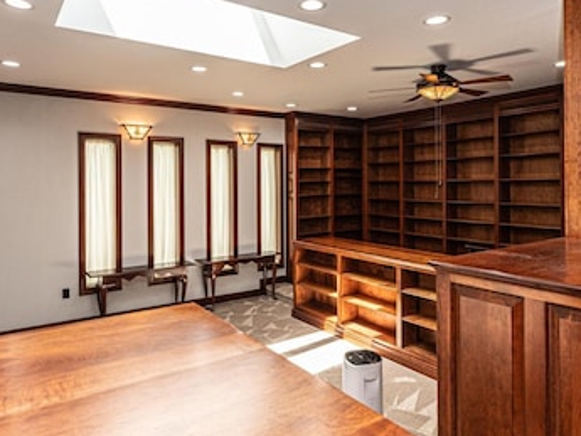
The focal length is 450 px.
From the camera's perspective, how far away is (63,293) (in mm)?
5072

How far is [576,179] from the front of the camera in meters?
2.37

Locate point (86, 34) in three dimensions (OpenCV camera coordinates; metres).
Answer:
(-1.41, -1.28, 3.04)

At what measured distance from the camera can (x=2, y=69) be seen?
400 centimetres

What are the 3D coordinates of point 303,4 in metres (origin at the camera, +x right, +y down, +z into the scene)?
(0.08, -1.26, 2.56)

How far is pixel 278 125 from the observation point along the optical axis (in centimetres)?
662

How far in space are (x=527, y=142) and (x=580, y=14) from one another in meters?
3.61

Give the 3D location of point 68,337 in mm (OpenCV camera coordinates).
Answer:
(-652, 345, 1363)

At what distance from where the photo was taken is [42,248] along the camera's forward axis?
16.1ft

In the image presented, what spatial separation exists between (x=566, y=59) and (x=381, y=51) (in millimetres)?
1479

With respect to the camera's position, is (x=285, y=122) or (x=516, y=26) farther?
(x=285, y=122)

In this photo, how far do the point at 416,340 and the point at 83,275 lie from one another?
3.61 m

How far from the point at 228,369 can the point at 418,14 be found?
250cm

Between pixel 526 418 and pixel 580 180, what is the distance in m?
1.35

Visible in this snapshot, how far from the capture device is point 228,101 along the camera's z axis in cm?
568

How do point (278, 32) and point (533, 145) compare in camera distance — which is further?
point (533, 145)

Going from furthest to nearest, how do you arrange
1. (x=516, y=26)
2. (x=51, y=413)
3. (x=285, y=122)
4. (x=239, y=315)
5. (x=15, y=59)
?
1. (x=285, y=122)
2. (x=239, y=315)
3. (x=15, y=59)
4. (x=516, y=26)
5. (x=51, y=413)

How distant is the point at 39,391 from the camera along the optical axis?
1046 millimetres

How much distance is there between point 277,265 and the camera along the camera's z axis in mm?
6527

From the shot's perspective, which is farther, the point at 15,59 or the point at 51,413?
the point at 15,59

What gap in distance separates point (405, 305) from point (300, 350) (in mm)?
1057

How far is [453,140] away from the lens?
6.29m

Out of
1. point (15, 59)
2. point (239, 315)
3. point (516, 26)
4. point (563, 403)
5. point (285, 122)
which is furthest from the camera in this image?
point (285, 122)
